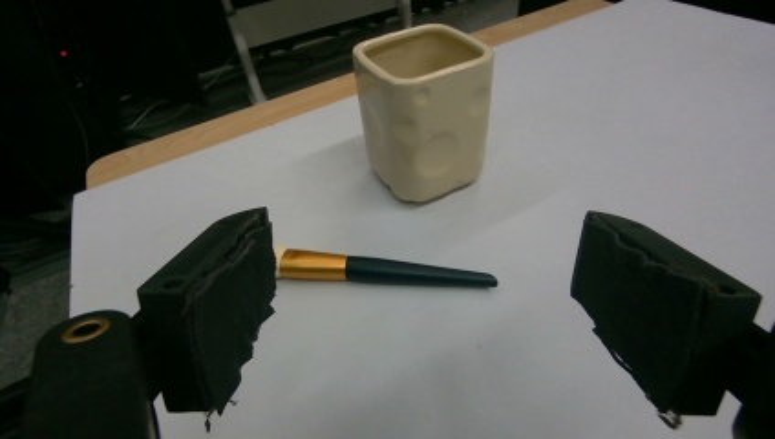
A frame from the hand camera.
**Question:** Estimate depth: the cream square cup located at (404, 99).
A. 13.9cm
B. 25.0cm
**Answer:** B

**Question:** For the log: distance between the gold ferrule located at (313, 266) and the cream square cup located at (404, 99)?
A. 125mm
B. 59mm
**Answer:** A

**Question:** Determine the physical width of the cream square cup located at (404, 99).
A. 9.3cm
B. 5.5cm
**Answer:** A

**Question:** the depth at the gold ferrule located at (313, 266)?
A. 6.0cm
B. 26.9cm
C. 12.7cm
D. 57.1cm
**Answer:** B

